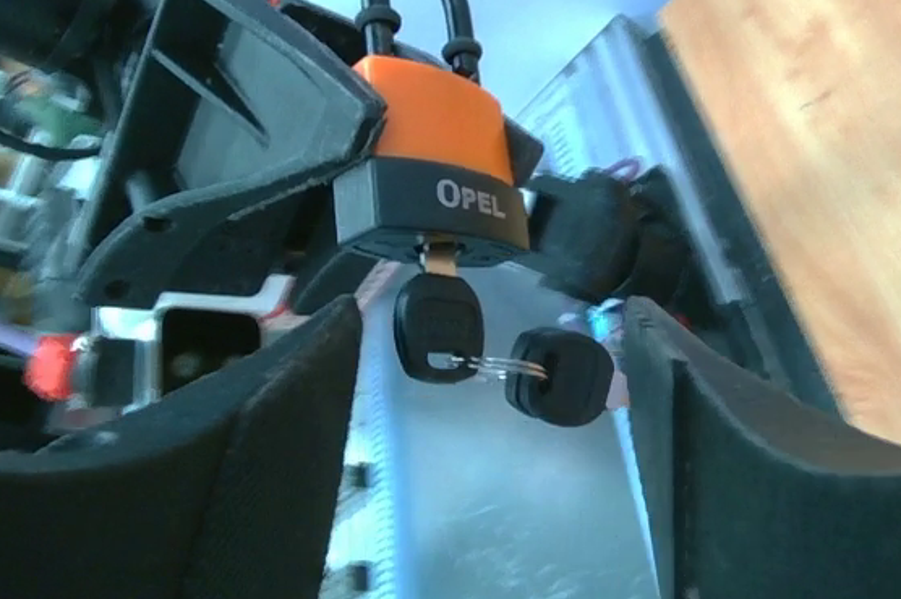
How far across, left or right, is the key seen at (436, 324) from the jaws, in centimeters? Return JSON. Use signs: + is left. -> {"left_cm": 1.2}
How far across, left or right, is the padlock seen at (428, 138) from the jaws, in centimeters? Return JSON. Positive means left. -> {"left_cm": 1.4}
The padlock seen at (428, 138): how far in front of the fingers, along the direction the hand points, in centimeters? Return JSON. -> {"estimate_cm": 2.9}
